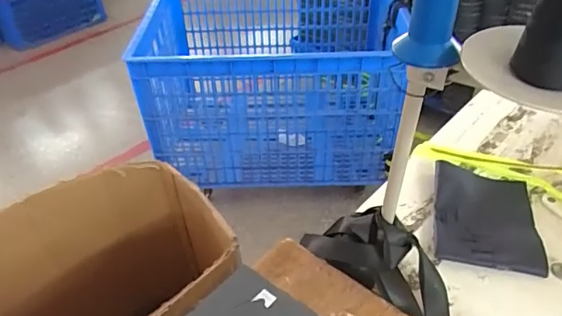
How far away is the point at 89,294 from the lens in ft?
3.528

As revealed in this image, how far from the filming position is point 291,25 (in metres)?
2.061

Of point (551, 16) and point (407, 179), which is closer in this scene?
point (551, 16)

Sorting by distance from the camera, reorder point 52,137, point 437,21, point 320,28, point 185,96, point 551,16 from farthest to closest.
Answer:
1. point 52,137
2. point 320,28
3. point 185,96
4. point 437,21
5. point 551,16

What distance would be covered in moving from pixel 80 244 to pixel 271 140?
817mm

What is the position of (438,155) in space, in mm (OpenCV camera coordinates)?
(244, -4, 735)

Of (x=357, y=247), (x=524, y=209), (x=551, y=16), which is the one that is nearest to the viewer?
(x=551, y=16)

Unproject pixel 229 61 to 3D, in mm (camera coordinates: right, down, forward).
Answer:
(-146, -273, 1334)

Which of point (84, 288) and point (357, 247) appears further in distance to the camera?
point (84, 288)

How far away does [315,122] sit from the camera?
5.255 feet

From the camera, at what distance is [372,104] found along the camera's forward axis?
4.827 ft

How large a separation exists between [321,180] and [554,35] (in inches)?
53.22

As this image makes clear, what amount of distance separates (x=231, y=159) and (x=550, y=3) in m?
1.421

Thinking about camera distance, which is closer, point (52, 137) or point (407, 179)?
point (407, 179)

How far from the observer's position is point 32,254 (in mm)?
1014

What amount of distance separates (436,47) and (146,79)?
4.048ft

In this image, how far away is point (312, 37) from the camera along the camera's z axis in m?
2.104

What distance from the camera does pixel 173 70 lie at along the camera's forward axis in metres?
1.417

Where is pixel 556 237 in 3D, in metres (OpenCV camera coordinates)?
(0.356, 0.103, 0.611)

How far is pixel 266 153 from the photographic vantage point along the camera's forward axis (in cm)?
169.9

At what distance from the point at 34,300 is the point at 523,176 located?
1016 millimetres

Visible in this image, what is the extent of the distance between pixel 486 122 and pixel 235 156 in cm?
102.5

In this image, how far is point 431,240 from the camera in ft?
2.007
